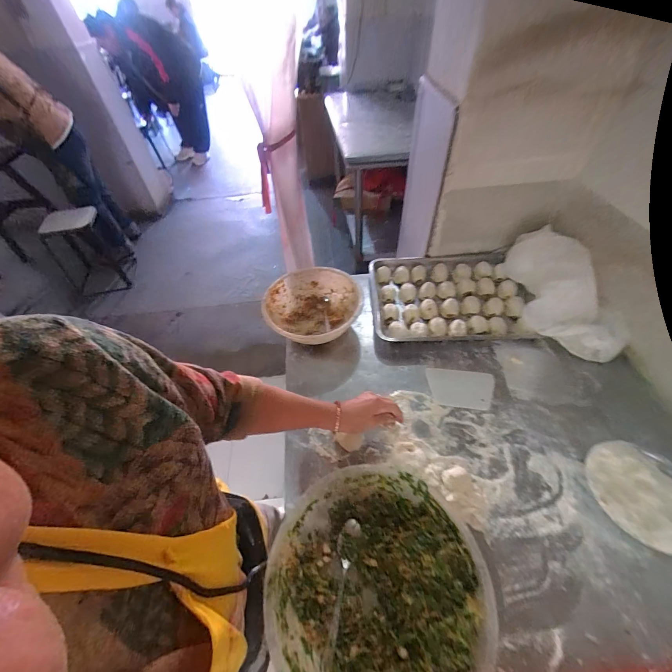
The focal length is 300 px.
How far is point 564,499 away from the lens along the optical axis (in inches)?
20.90

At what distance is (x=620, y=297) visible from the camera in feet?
2.25

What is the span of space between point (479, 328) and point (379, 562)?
573 millimetres

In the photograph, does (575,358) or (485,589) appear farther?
(575,358)

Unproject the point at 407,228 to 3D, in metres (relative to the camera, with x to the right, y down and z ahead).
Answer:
(0.401, -0.605, 1.665)

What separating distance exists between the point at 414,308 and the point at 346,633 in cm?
67.5

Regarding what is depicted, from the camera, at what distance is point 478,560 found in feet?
1.39

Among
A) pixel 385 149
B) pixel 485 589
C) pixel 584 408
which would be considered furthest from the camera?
pixel 385 149

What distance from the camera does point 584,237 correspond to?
78.5 cm

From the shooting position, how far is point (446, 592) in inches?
16.15

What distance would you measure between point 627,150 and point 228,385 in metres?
1.02

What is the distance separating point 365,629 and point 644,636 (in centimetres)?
38.8

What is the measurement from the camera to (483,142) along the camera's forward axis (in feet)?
2.30

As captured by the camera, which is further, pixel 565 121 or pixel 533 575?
pixel 565 121

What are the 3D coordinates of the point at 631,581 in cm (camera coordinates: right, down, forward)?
(45.1, 37.5, 45.4)

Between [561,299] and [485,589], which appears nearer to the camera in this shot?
[485,589]

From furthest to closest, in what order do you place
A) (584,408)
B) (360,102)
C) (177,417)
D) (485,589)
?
(360,102)
(584,408)
(485,589)
(177,417)

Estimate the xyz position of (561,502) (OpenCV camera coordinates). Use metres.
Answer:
(0.401, 0.296, 0.527)

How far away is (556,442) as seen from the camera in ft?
1.95

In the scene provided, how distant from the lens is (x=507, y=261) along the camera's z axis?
84.6 cm

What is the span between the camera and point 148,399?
0.22m

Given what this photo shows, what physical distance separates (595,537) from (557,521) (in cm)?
5.4

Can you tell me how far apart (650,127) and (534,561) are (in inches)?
36.53
